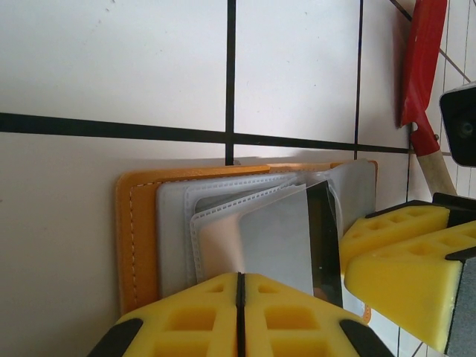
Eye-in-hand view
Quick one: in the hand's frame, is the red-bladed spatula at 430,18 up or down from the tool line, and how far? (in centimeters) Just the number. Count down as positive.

-8.3

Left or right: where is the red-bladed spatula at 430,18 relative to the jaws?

right

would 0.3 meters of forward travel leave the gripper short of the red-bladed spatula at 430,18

No.

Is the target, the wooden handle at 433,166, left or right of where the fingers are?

right

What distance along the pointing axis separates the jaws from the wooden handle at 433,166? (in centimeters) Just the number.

14.3

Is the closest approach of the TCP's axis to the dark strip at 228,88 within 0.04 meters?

No.

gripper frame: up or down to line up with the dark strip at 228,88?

up

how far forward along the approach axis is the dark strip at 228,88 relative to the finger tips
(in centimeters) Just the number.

3.6

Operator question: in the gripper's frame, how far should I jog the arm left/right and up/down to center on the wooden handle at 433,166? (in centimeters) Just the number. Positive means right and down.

(15.3, 2.1)

